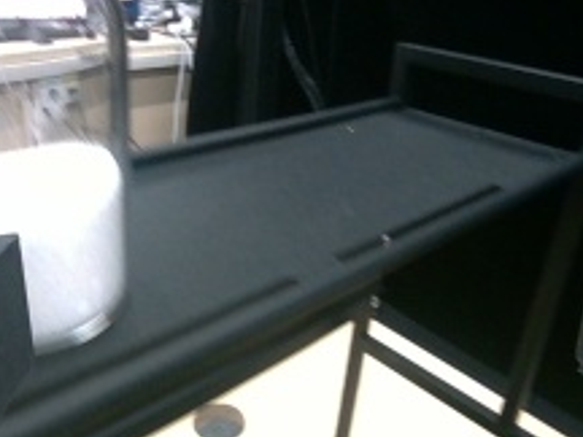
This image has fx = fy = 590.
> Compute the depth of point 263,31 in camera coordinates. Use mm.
1285 millimetres
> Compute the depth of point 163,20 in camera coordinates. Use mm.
1927 millimetres
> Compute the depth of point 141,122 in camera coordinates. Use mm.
1721 millimetres
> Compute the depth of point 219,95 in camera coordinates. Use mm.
1448 millimetres
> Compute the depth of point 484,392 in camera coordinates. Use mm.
601 millimetres
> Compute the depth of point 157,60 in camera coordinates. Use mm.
1692 millimetres
